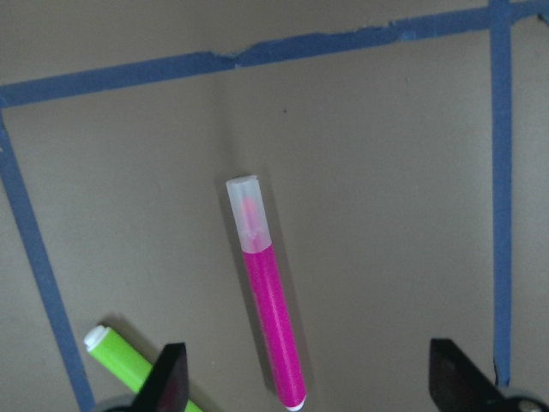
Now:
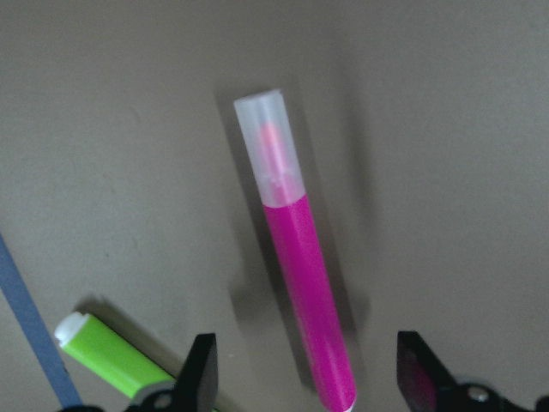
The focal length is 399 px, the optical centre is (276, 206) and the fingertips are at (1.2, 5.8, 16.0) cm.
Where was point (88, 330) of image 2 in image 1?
[108, 340]
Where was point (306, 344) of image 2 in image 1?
[269, 353]
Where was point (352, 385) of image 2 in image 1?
[303, 386]
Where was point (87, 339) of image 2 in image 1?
[107, 346]
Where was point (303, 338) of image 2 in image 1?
[269, 350]
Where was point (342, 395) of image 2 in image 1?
[295, 393]
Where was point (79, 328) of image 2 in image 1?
[102, 337]
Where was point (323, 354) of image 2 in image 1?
[282, 361]
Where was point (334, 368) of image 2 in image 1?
[290, 372]
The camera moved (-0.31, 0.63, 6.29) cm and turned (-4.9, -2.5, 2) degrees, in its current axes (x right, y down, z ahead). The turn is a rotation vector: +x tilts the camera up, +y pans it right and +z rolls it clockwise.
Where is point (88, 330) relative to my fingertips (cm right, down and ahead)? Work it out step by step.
In image 1: (108, 340)
Lens distortion: small
Corrected for the turn = (108, 340) rotated by (4.9, 2.5, -2) degrees = (136, 306)
Shift in x = 136 - 88 = 48 px
Pixels from centre = 136 - 276 = -140 px
Depth = (focal length * move right - pixels from centre * move ahead) / shift = (399 * (-0.31) - (-140) * 6.29) / 48 = (-123.69 - (-880.6)) / 48 = 756.91 / 48 = 15.8 cm
Right of the camera = (x - centre x) * depth / focal length = (88 - 276) * 15.8 / 399 = -7.4 cm
Down from the camera = (y - centre y) * depth / focal length = (330 - 206) * 15.8 / 399 = 4.9 cm
Offset = (right, down, depth) - fingertips = (-7.4, 4.9, 15.8) - (1.2, 5.8, 16.0) = (-8.6, -0.9, -0.2) cm
Would closing now pinch that exact spot? no
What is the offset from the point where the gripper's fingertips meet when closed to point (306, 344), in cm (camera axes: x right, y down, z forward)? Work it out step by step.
In image 1: (269, 353)
Lens distortion: small
Corrected for the turn = (269, 353) rotated by (4.9, 2.5, -2) degrees = (291, 315)
Shift in y = 315 - 344 = -29 px
Pixels from centre = 315 - 206 = 109 px
Depth = (focal length * move down - pixels from centre * move ahead) / shift = (399 * 0.63 - 109 * 6.29) / (-29) = (251.37 - 685.61) / (-29) = -434.24 / (-29) = 15.0 cm
Right of the camera = (x - centre x) * depth / focal length = (306 - 276) * 15.0 / 399 = 1.1 cm
Down from the camera = (y - centre y) * depth / focal length = (344 - 206) * 15.0 / 399 = 5.2 cm
Offset = (right, down, depth) - fingertips = (1.1, 5.2, 15.0) - (1.2, 5.8, 16.0) = (-0.1, -0.6, -1.0) cm
Would closing now pinch that exact spot? yes
